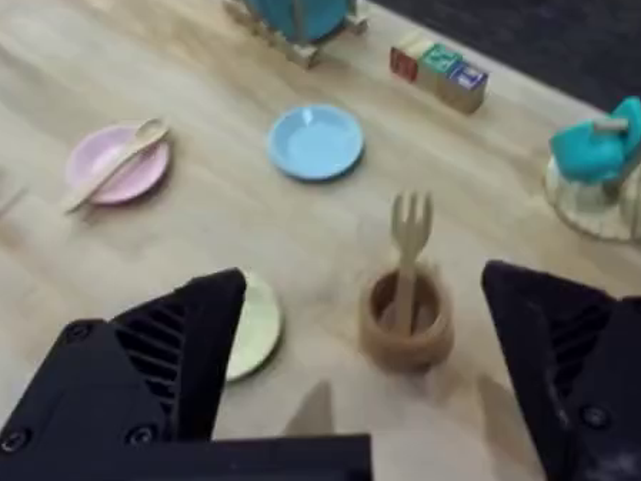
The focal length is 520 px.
- The pink plate at x=97, y=161 — depth? In centimeters, please. Round it. Leave out the unit.
= 45
- Can you tell how far pixel x=23, y=251 is from the camera? In centimeters, please. Round it. Leave out the unit.
= 42
- Say how far pixel x=86, y=110 is from the pink plate at x=97, y=161. In centimeters, please. Round it. Leave out the unit.
= 6
- Does pixel x=270, y=234 lie farther from the camera than pixel x=86, y=110? True or false?
= False
- Depth ordering question: pixel x=367, y=42 in front of pixel x=0, y=256 relative to the camera? True or false?
= False
- the depth at pixel x=331, y=139? In centimeters, please. Round it. Leave out the unit.
= 45
- What's the length of the vector from pixel x=367, y=42 to pixel x=256, y=122? In centimeters, please. Round it. Leave out the unit.
= 14
